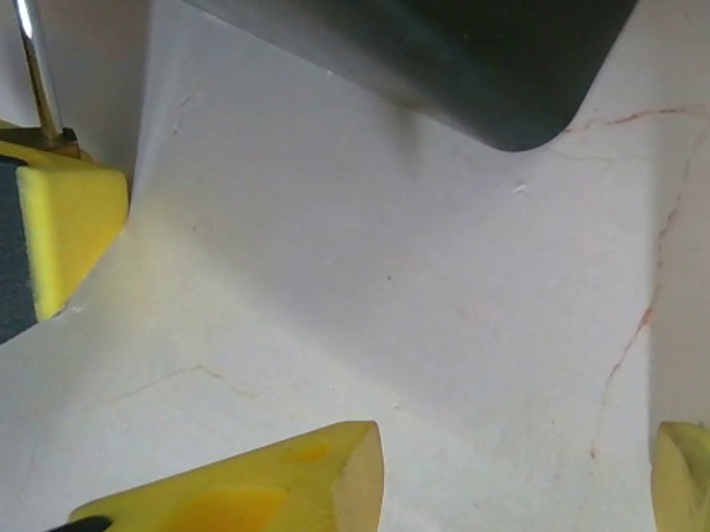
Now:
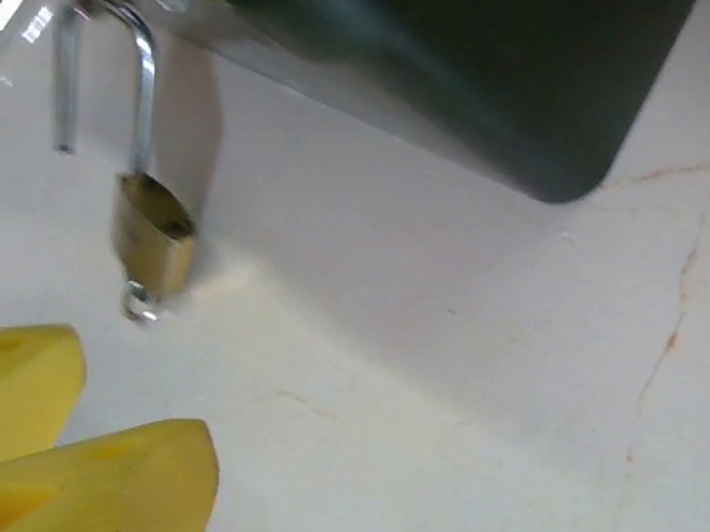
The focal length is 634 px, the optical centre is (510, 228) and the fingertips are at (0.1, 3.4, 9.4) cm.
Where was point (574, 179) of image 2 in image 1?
[534, 124]
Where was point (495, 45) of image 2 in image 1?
out of view
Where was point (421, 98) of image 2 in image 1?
out of view
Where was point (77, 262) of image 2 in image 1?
out of view
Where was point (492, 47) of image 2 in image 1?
out of view
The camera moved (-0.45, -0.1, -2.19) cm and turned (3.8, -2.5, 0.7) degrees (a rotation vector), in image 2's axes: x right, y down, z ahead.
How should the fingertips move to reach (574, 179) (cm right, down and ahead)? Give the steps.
Match in image 1: (534, 124)
Lens distortion: small
Corrected for the turn = (534, 124) rotated by (-3.8, 2.5, -0.7) degrees = (560, 166)
Shift in x = 560 - 574 = -14 px
Pixels from centre = 560 - 510 = 50 px
Depth = (focal length * move right - pixels from centre * move ahead) / shift = (634 * (-0.45) - 50 * (-2.19)) / (-14) = (-285.3 - (-109.5)) / (-14) = -175.8 / (-14) = 12.6 cm
Right of the camera = (x - centre x) * depth / focal length = (574 - 510) * 12.6 / 634 = 1.3 cm
Down from the camera = (y - centre y) * depth / focal length = (179 - 228) * 12.6 / 634 = -1.0 cm
From the fingertips = (right, down, depth) - fingertips = (1.3, -1.0, 12.6) - (0.1, 3.4, 9.4) = (1.2, -4.4, 3.2) cm
Is that point where the fingertips would close? no
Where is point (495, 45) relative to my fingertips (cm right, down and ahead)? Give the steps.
Match in image 1: out of view, so can't triangulate
Depth: about 9.1 cm
Right of the camera = (x - centre x) * depth / focal length = (495 - 510) * 9.1 / 634 = -0.2 cm
Down from the camera = (y - centre y) * depth / focal length = (45 - 228) * 9.1 / 634 = -2.6 cm
From the fingertips = (right, down, depth) - fingertips = (-0.2, -2.6, 9.1) - (0.1, 3.4, 9.4) = (-0.3, -6.0, -0.3) cm
Is that point where the fingertips would close? no
